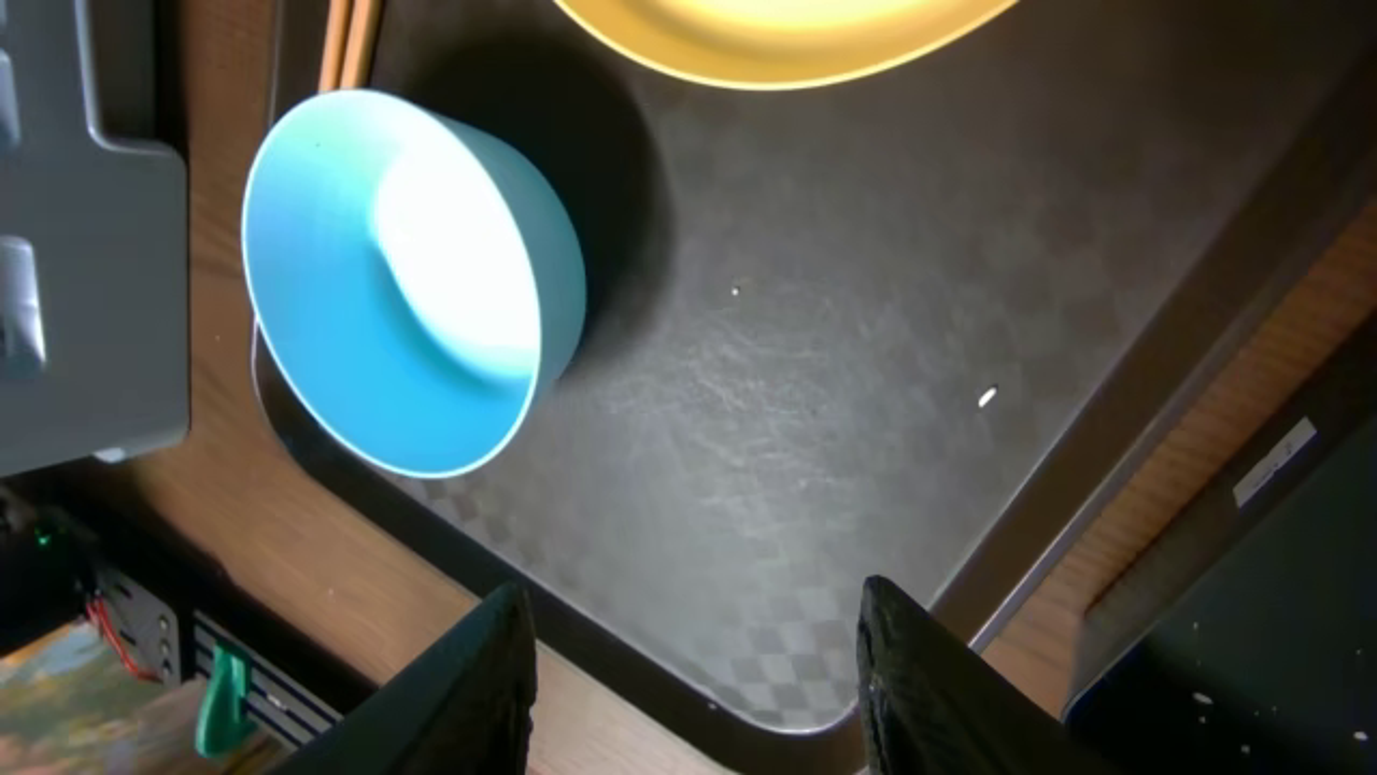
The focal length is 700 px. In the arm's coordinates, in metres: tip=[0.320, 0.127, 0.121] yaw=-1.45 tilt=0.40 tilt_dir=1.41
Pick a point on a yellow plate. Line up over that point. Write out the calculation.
Yellow plate: pixel (743, 44)
Spot straight below the gripper: (850, 374)
Offset right in the picture ≈ -0.035 m
Offset up in the picture ≈ 0.092 m
Picture right, in the arm's axes = (cos(yaw), sin(yaw)) = (cos(-1.45), sin(-1.45)) = (0.121, -0.993)
Picture up, in the arm's axes = (-sin(yaw), cos(yaw)) = (0.993, 0.121)
Move = offset right × picture right + offset up × picture up = -0.035 × (0.121, -0.993) + 0.092 × (0.993, 0.121) = (0.087, 0.046) m
New position = tip + move = (0.320, 0.127) + (0.087, 0.046) = (0.407, 0.173) m
Distance to move = √(0.087² + 0.046²) = 0.098 m
Already lined up (within 0.02 m)? 0.098 ≥ 0.02, so no
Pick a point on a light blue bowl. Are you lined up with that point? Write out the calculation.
Light blue bowl: pixel (399, 203)
Spot straight below the gripper: (850, 374)
Offset right in the picture ≈ -0.167 m
Offset up in the picture ≈ 0.045 m
Picture right, in the arm's axes = (cos(yaw), sin(yaw)) = (cos(-1.45), sin(-1.45)) = (0.121, -0.993)
Picture up, in the arm's axes = (-sin(yaw), cos(yaw)) = (0.993, 0.121)
Move = offset right × picture right + offset up × picture up = -0.167 × (0.121, -0.993) + 0.045 × (0.993, 0.121) = (0.024, 0.171) m
New position = tip + move = (0.320, 0.127) + (0.024, 0.171) = (0.344, 0.298) m
Distance to move = √(0.024² + 0.171²) = 0.173 m
Lined up (within 0.02 m)? 0.173 ≥ 0.02, so no
